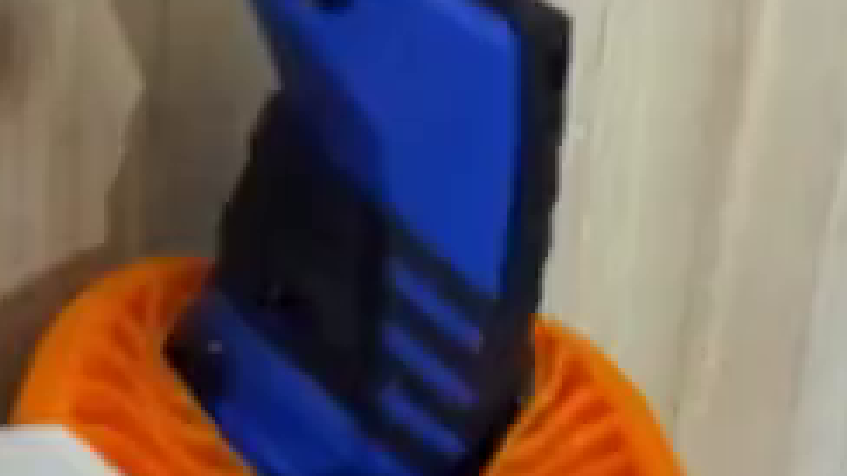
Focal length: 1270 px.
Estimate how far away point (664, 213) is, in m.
0.295
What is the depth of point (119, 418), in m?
0.166
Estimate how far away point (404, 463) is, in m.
0.172
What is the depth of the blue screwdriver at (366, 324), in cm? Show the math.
True span ≈ 4.4 cm
Edge pixels: (204, 296), (525, 352)
Span in pixels = sqrt((525 - 204)^2 + (352 - 296)^2) = 326 px
Distance = focal length * true span / span in pixels = 1270 * 4.4 / 326 = 17.1 cm
